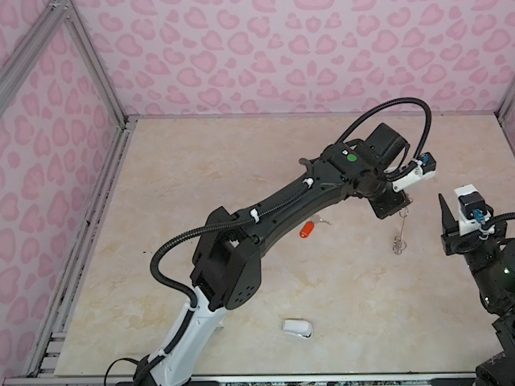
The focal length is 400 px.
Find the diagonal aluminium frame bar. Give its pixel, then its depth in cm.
(42, 30), 85.5 cm
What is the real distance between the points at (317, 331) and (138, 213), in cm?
53.0
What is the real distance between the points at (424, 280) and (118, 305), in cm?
68.2
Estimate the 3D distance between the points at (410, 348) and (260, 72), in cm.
78.0
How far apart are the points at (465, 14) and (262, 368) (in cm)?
94.9
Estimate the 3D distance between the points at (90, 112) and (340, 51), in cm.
71.0
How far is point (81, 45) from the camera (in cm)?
102.6
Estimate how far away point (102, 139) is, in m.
1.180
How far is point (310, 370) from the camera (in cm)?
79.0
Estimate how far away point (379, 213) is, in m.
0.763
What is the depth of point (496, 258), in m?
0.572
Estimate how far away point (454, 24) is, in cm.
103.0
